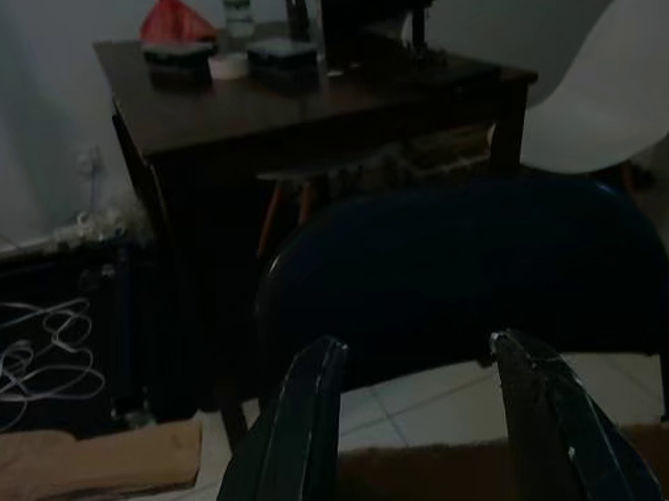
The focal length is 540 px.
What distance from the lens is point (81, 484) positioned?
261mm

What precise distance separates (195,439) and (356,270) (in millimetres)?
244

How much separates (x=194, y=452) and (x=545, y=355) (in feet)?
0.73

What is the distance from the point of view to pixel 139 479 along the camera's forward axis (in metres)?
0.26

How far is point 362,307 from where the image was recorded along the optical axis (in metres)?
0.49

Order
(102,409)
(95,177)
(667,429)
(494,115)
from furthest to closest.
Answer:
1. (95,177)
2. (102,409)
3. (494,115)
4. (667,429)

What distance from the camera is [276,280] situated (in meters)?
0.48

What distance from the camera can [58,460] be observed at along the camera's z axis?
27.5 centimetres

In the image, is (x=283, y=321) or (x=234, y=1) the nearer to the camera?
(x=283, y=321)

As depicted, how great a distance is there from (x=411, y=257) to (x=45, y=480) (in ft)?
1.08

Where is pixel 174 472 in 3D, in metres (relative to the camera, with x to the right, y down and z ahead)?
(-0.076, 0.107, 0.261)

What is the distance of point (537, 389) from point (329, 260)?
0.40m

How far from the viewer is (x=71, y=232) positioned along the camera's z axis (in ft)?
5.05

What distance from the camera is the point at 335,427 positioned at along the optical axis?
8.9 centimetres

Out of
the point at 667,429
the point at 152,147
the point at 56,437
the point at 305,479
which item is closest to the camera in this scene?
the point at 305,479

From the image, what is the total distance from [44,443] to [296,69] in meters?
0.88

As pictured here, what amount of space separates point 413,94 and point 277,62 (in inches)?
11.79

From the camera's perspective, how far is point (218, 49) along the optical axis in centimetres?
122.4

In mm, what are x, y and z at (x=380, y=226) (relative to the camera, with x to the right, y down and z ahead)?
(43, -22, 494)

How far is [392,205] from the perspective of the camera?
0.50 meters

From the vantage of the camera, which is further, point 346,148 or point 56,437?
point 346,148

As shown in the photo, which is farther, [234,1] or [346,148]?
[234,1]

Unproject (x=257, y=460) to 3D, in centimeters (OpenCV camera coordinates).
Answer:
(-1.0, 2.9, 7.4)
